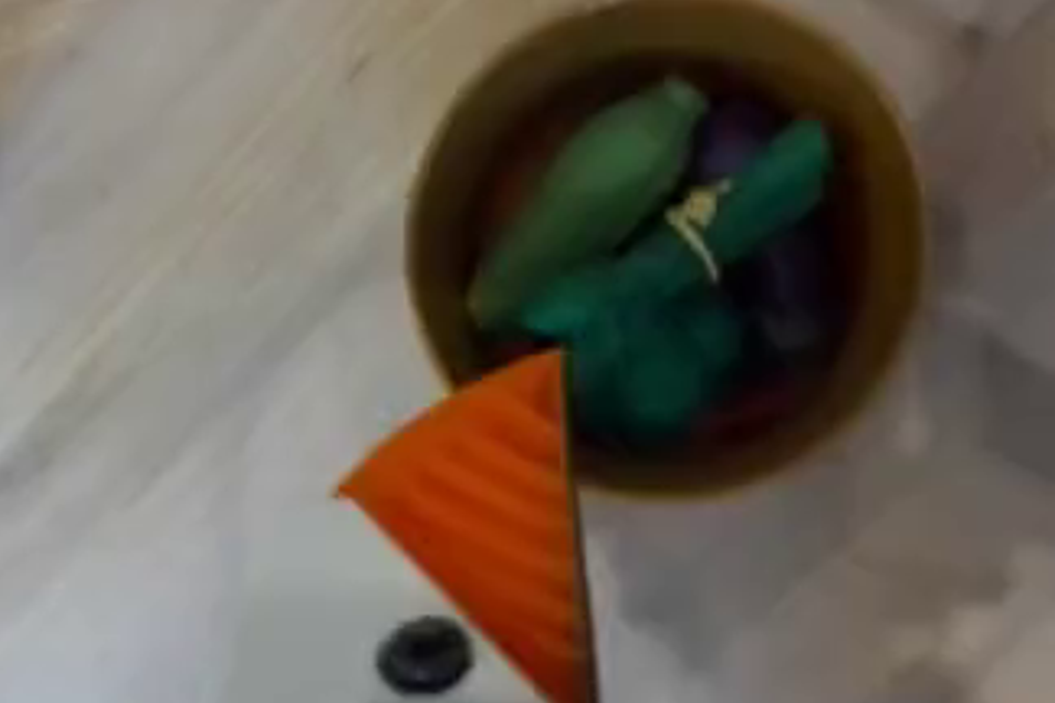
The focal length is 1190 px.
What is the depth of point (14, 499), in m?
0.421
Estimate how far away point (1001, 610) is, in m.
0.398
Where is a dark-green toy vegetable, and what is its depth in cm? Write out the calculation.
Position in the image: (620, 164)
Edges: (472, 315), (695, 92)
Size in pixels = sqrt((695 - 472)^2 + (315 - 92)^2) = 315 px
Physical size: about 9.0 cm
Depth = focal length * physical size / size in pixels = 1190 * 9.0 / 315 = 34.0 cm
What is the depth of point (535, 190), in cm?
33.8
